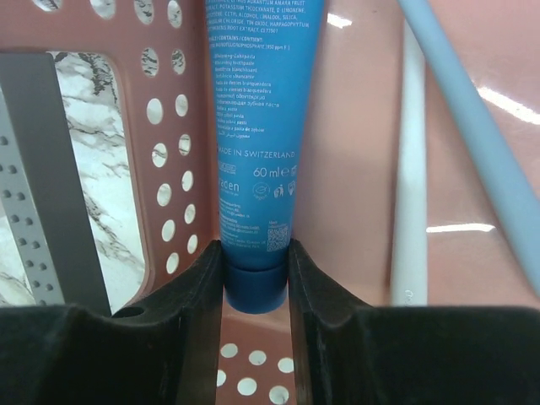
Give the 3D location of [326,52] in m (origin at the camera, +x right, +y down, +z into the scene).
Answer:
(0.019, -0.054, 0.117)

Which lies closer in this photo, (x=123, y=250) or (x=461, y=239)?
(x=461, y=239)

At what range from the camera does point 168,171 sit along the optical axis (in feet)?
0.393

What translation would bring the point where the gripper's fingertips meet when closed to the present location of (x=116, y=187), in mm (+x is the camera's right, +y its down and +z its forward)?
(-77, -29, 25)

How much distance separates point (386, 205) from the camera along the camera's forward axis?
0.133 metres

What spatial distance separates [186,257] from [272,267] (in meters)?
0.037

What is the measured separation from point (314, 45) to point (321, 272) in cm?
7.5

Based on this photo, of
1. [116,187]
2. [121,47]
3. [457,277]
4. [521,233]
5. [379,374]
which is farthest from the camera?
[116,187]

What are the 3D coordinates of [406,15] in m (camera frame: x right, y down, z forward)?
(0.042, -0.059, 0.102)

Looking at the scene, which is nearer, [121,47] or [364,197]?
[121,47]

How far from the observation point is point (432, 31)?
9.5 cm

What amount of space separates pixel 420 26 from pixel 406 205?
60 millimetres

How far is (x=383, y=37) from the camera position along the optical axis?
0.363 feet

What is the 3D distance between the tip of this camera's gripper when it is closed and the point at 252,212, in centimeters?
3.1

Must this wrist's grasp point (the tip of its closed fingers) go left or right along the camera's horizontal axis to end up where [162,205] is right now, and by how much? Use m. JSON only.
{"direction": "left", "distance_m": 0.034}

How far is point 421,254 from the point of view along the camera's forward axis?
13.1 centimetres

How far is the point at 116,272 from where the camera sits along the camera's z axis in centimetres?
20.1

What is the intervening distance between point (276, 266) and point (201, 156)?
0.055 m

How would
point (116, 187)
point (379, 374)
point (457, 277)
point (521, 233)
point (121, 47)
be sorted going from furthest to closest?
1. point (116, 187)
2. point (457, 277)
3. point (521, 233)
4. point (121, 47)
5. point (379, 374)

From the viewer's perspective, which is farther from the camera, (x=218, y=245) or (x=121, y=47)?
(x=218, y=245)

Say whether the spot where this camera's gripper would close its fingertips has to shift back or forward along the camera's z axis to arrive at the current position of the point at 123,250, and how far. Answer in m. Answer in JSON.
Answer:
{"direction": "forward", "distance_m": 0.042}

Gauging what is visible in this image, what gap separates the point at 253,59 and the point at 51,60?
2.19 inches

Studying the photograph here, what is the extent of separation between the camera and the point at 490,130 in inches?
3.97

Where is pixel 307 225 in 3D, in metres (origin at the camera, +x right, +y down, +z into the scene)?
(0.015, 0.009, 0.147)

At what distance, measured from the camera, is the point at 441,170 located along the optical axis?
0.399 feet

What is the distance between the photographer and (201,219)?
148 millimetres

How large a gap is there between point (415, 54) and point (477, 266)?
87 mm
